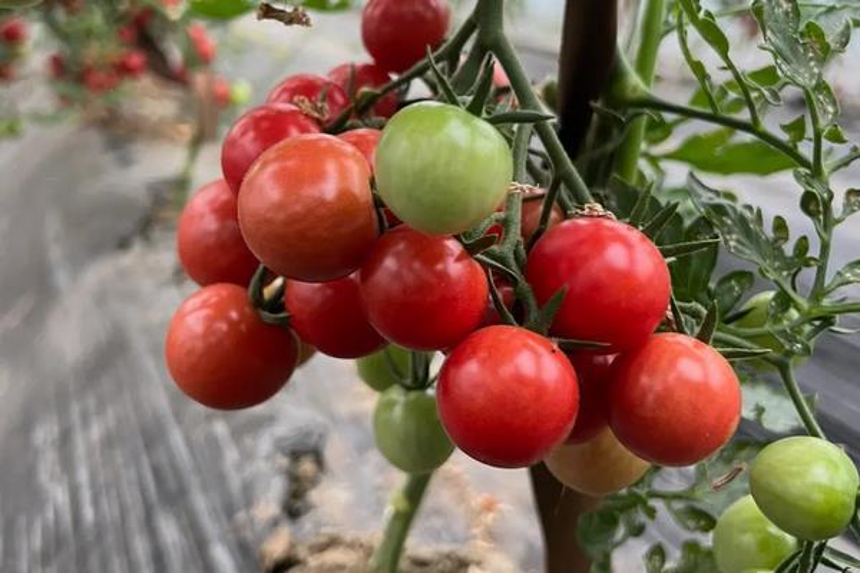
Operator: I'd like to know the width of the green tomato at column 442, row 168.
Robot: 3 centimeters.
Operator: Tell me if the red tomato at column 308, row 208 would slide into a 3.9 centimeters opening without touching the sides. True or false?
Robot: True.
